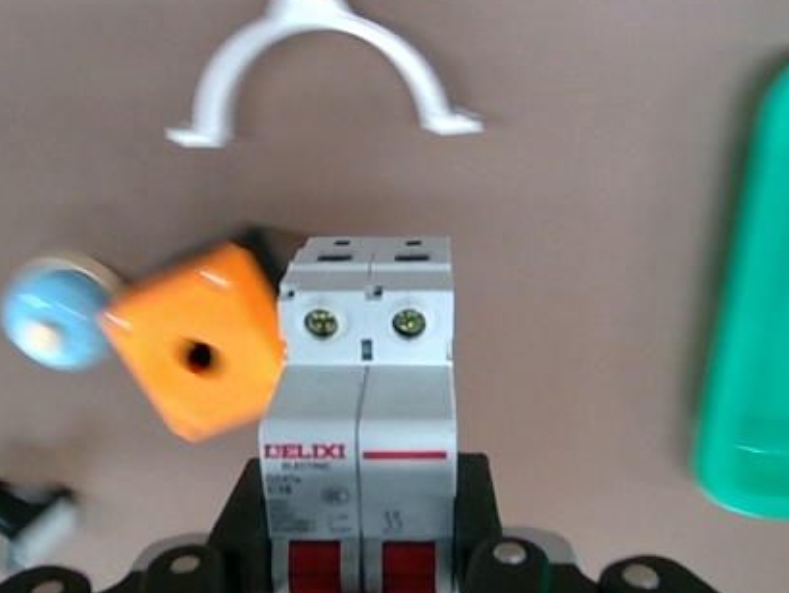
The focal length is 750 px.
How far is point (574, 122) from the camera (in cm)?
37.6
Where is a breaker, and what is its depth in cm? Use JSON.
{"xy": [360, 420], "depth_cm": 13.6}
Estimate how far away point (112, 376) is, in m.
0.46
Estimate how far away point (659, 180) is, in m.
0.38
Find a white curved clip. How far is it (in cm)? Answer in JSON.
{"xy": [301, 8], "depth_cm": 35.3}
